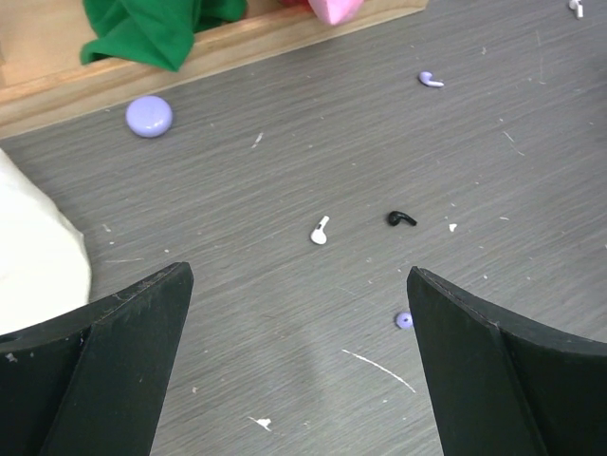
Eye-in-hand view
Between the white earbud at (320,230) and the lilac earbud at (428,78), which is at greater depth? lilac earbud
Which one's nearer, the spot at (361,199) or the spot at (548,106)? spot at (361,199)
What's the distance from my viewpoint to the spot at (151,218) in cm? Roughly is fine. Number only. 38
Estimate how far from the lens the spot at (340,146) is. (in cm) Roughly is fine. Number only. 43
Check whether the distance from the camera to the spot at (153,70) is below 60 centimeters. yes
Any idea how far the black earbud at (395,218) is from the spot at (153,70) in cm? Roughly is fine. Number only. 31
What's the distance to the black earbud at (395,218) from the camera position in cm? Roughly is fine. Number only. 40
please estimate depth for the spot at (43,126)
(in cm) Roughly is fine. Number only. 41
